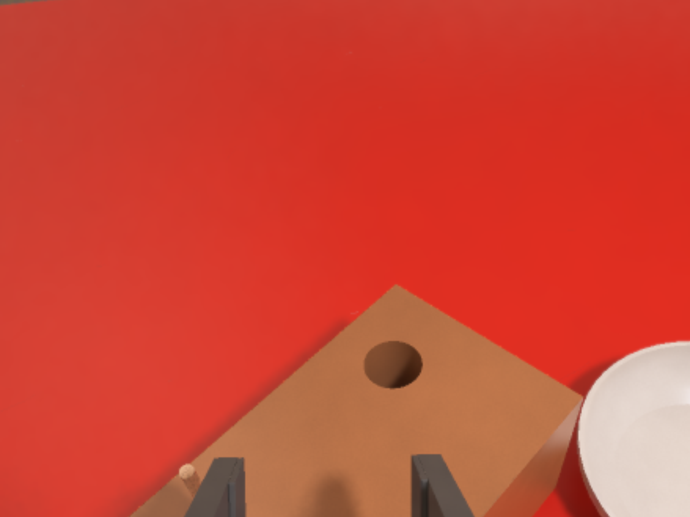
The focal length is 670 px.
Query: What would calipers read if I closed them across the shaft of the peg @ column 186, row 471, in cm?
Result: 0.4
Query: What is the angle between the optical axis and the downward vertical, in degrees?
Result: 46
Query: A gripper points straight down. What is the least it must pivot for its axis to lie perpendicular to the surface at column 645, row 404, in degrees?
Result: 29
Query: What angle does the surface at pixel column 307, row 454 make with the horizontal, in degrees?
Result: 0
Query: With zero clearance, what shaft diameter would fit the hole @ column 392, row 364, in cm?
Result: 2.2
